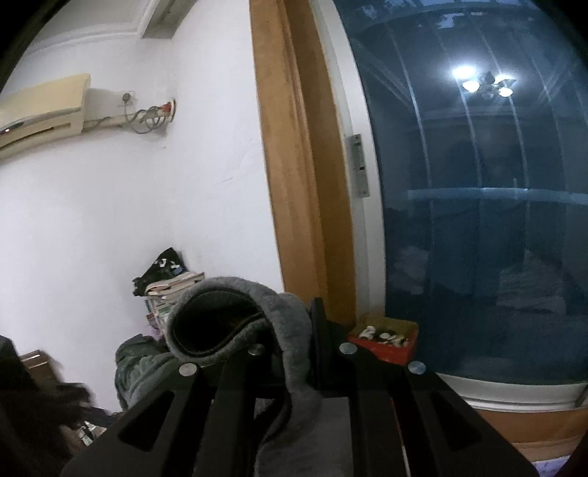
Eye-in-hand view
What depth does the camera see the grey cloth seen at (290, 312) at in centimeters? Answer in JSON.
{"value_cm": 10.3}
How far is pixel (445, 195) from where the picture was taken in centimeters? Answer in JSON.
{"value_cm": 33.3}
